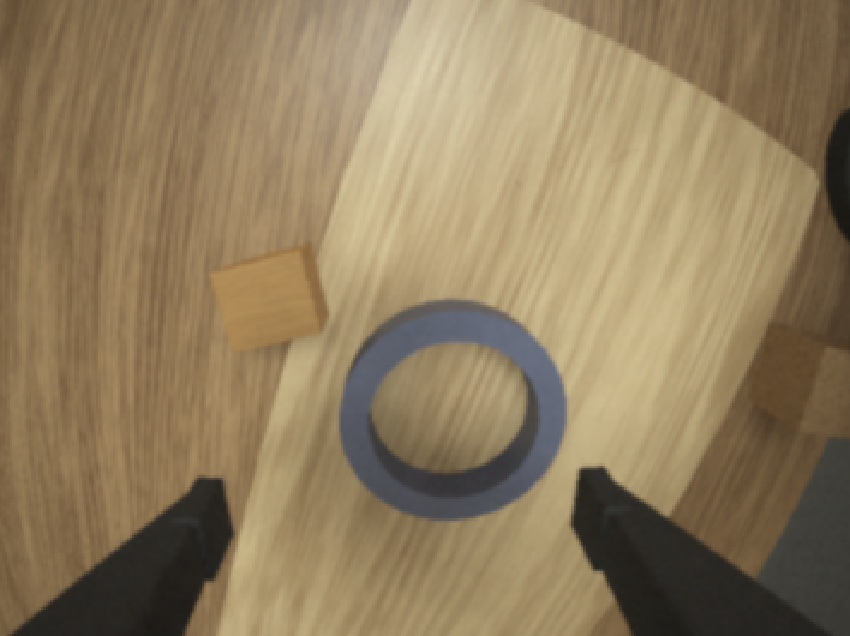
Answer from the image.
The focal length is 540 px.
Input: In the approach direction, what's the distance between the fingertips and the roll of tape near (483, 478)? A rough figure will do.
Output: Approx. 140 mm.
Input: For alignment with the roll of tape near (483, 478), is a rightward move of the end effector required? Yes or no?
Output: Yes.
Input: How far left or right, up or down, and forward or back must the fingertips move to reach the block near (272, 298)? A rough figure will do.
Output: Left 49 mm, up 17 mm, forward 120 mm.
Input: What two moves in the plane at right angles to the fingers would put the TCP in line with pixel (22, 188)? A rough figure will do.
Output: Left 190 mm, up 76 mm.
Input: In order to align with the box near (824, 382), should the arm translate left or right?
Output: Right.
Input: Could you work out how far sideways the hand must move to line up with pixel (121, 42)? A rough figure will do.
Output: Left 129 mm.
